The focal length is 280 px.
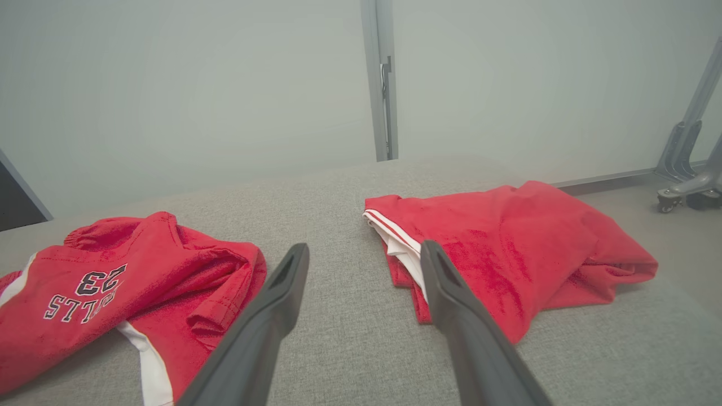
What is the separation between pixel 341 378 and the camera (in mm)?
183

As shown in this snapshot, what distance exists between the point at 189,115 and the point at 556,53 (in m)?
0.944

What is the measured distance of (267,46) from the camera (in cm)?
62.6

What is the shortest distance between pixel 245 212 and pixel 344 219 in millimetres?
140

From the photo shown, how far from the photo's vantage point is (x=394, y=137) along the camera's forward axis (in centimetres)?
77.4

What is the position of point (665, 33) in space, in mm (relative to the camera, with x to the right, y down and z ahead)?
(819, -521, 691)

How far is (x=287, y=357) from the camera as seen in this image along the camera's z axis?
19.5 cm

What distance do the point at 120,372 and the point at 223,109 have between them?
25.73 inches

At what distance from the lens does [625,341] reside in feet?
0.612

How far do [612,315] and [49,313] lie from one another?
42.3cm

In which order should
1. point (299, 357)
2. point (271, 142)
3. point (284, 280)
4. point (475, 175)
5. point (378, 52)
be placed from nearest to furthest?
point (284, 280)
point (299, 357)
point (475, 175)
point (378, 52)
point (271, 142)

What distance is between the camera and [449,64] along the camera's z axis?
0.688 meters

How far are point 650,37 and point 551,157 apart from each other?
1.249 feet

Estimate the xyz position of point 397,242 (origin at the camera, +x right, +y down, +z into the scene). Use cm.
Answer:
(3.3, 1.5, 25.0)

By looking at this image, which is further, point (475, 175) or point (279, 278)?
point (475, 175)

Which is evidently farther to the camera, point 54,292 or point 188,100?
point 188,100

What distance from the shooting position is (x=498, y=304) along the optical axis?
7.71 inches

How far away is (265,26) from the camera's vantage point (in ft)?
1.985

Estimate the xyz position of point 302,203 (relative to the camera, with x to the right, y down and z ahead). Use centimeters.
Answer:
(-7.9, -3.1, 37.0)

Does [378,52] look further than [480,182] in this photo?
Yes

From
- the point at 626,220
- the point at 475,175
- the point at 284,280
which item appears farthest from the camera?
the point at 626,220

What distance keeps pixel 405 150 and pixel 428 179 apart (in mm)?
421

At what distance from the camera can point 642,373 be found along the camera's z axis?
16.9cm
